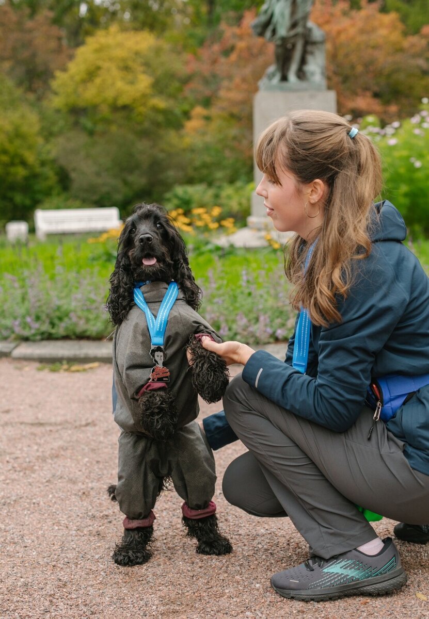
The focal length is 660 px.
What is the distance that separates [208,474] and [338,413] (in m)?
0.66

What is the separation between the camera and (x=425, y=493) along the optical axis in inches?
84.4

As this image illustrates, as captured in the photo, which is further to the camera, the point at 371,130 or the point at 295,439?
the point at 371,130

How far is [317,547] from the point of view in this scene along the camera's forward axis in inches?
89.4

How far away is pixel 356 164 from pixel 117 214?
50.2 feet

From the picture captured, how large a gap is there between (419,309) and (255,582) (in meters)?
1.14

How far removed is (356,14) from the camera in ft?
62.6

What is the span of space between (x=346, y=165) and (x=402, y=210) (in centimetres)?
866

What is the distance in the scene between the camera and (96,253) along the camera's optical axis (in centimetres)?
844

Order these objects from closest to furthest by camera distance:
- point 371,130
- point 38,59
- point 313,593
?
point 313,593
point 371,130
point 38,59

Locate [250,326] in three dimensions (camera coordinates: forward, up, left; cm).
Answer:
(538, -14, -29)

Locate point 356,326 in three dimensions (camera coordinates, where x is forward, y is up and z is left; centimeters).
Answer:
(210, -5, -45)

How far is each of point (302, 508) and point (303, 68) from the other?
32.8 feet

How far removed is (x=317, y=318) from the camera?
2.17 m

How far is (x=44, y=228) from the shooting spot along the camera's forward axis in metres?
15.7

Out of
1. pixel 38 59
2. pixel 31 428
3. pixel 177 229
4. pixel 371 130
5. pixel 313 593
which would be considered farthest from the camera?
pixel 38 59

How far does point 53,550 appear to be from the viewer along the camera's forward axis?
2695 millimetres

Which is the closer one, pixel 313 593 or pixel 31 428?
pixel 313 593

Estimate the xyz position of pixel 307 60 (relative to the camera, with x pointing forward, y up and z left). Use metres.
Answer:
(11.04, 4.14, -1.55)

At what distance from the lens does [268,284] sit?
5.98 meters

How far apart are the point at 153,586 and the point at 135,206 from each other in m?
1.40

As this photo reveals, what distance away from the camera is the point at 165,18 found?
92.5 feet

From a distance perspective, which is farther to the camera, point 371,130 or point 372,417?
point 371,130
